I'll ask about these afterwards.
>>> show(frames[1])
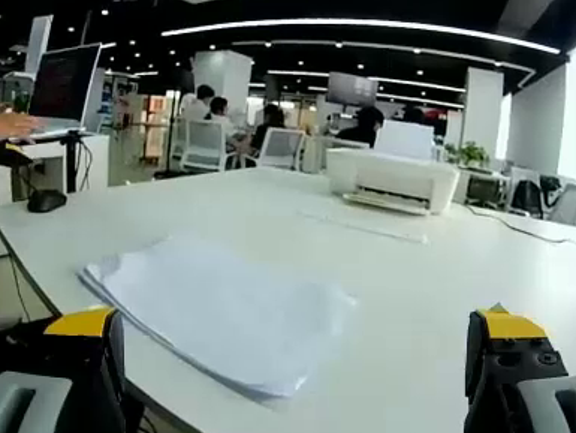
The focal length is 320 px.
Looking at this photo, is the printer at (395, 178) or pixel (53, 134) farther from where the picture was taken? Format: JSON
{"answer": "printer at (395, 178)"}
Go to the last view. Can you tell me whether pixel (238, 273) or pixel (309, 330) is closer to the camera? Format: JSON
{"answer": "pixel (309, 330)"}
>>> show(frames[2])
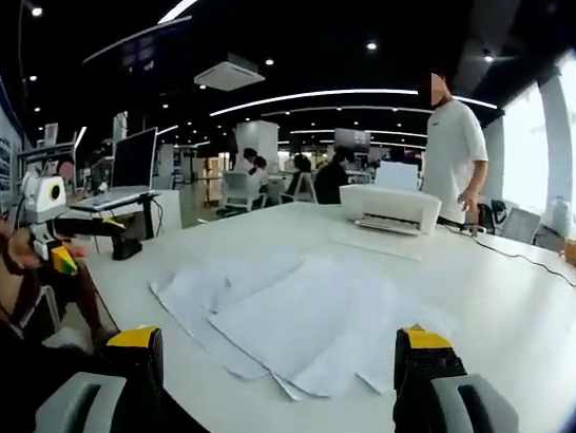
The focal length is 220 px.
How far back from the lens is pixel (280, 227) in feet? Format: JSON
{"answer_ft": 2.6}
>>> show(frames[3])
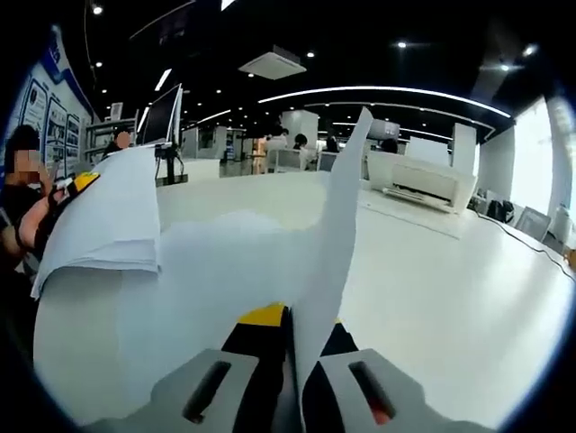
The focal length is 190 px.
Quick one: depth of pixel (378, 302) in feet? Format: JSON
{"answer_ft": 0.4}
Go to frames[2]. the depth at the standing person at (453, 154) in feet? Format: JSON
{"answer_ft": 2.8}
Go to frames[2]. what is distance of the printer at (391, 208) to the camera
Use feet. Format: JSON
{"answer_ft": 2.7}
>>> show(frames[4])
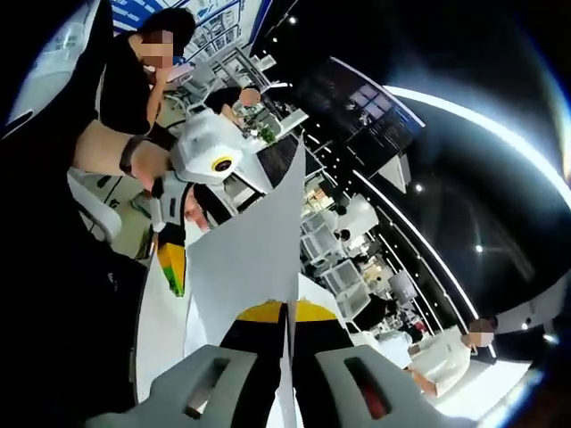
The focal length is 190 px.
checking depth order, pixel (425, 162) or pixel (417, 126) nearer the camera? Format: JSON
{"answer": "pixel (417, 126)"}
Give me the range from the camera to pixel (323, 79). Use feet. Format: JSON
{"answer_ft": 2.4}
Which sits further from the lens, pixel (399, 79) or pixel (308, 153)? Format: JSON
{"answer": "pixel (399, 79)"}
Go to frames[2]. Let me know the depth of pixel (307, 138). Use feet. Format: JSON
{"answer_ft": 16.7}
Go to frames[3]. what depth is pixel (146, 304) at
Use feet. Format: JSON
{"answer_ft": 0.3}
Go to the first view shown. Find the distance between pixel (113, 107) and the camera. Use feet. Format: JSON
{"answer_ft": 14.2}
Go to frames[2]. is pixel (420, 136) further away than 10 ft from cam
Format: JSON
{"answer": true}
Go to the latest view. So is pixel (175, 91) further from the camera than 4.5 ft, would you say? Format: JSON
{"answer": true}
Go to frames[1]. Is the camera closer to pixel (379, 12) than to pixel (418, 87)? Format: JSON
{"answer": true}
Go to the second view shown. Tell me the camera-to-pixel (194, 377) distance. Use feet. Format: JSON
{"answer_ft": 0.6}
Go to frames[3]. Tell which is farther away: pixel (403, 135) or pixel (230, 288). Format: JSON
{"answer": "pixel (403, 135)"}
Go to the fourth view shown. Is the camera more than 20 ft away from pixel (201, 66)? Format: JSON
{"answer": false}
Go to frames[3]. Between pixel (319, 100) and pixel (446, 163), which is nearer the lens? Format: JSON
{"answer": "pixel (446, 163)"}
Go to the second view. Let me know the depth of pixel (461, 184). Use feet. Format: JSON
{"answer_ft": 2.8}
